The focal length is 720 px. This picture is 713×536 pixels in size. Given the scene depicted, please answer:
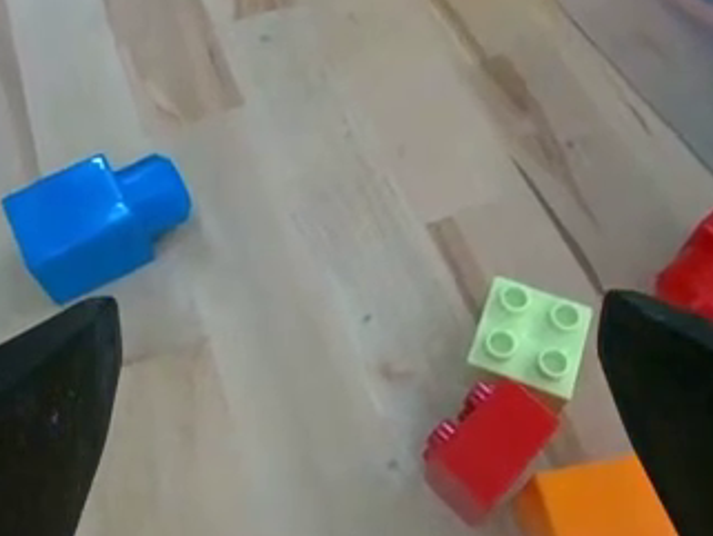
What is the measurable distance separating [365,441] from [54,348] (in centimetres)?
15.9

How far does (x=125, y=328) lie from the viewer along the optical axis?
249mm

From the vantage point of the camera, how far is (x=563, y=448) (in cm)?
23.1

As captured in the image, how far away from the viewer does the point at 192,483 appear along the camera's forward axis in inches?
8.89

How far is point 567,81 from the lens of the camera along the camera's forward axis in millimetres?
299

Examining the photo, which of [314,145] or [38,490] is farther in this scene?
[314,145]

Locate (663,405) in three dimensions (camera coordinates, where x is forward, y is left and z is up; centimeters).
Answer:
(9.6, -3.9, -1.7)

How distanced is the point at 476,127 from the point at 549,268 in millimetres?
66

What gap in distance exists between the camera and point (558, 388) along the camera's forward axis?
219 mm

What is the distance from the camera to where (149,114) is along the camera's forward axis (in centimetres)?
29.2

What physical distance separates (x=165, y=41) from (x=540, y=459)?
227 millimetres

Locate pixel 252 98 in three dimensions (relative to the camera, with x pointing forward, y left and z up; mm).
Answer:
(296, 44, 71)

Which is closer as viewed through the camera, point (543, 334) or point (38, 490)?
point (38, 490)

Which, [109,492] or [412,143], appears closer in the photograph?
[109,492]

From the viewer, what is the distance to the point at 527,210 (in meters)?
0.27

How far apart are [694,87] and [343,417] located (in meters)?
0.18

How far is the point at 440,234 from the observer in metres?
0.27

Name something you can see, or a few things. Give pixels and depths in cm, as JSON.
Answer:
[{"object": "blue block", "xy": [94, 221], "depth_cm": 23.2}, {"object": "light-green block", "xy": [536, 332], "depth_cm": 22.7}]
